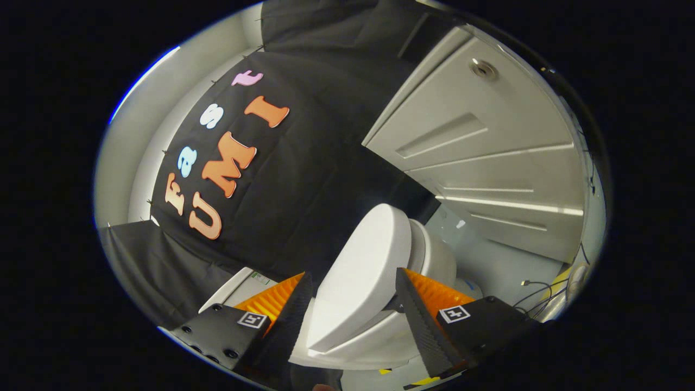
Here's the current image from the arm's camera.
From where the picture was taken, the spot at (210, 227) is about 984 millimetres away.
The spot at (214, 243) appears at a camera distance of 1003 millimetres.
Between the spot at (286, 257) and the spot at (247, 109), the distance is 1198 millimetres.
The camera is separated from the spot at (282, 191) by 1017 millimetres.
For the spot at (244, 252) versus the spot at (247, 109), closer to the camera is the spot at (247, 109).
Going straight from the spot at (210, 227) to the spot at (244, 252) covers 337 millimetres.
